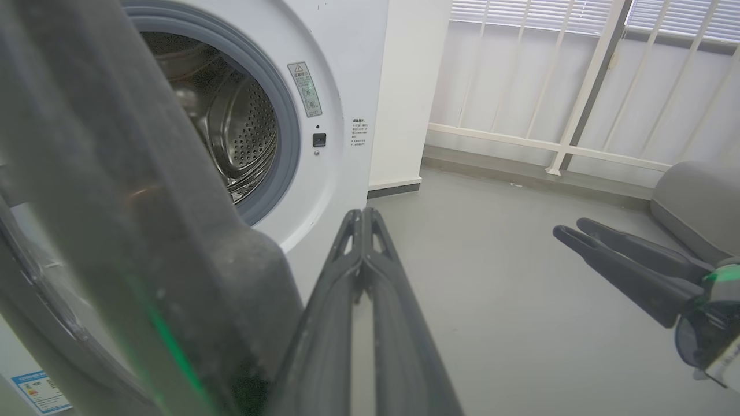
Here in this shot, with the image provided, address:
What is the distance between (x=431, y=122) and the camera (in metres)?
1.880

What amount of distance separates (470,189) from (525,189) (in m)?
0.346

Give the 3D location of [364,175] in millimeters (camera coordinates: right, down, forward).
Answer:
(-7, -43, 524)

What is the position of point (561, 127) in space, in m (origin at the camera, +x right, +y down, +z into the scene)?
(1.127, -0.418, 1.633)

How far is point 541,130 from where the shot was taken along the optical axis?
1.689 m

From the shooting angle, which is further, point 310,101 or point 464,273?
point 464,273

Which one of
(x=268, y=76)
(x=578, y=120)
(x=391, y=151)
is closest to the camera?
(x=268, y=76)

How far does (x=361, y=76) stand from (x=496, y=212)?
111.3 centimetres

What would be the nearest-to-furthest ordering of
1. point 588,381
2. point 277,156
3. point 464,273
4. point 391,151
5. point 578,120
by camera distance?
point 277,156
point 588,381
point 464,273
point 391,151
point 578,120

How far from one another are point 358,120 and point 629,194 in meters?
1.751

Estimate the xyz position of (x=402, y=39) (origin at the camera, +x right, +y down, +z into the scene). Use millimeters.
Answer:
(125, -592, 1044)

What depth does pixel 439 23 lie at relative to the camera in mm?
1088

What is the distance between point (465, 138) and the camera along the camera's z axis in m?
1.885

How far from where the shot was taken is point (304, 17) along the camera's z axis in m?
0.366

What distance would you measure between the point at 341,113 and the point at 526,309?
0.774m

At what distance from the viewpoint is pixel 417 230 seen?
44.61 inches

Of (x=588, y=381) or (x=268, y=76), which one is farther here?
(x=588, y=381)

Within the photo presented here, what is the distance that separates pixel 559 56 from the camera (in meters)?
1.493

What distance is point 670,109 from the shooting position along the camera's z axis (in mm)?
1378

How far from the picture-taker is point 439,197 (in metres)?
1.409

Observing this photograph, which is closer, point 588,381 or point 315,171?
point 315,171

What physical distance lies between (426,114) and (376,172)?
0.341m

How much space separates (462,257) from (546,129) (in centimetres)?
117.3
